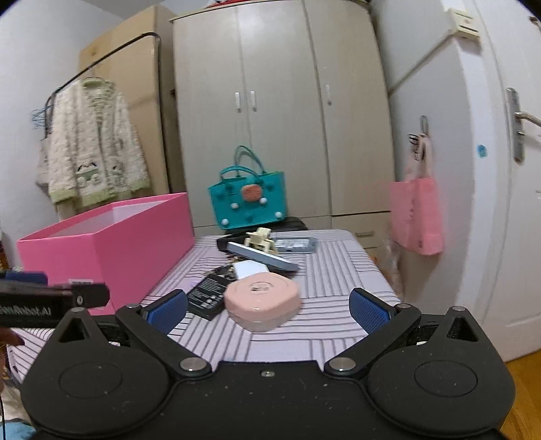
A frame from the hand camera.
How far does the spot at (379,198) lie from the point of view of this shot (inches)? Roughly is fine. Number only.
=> 47
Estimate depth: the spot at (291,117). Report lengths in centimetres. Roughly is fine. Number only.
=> 110
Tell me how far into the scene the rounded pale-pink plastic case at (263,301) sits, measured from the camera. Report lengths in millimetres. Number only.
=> 242
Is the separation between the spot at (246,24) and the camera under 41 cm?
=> No
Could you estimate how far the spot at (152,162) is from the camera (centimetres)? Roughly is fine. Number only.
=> 129
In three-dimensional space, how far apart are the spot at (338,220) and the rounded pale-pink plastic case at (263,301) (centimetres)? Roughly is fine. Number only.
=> 106
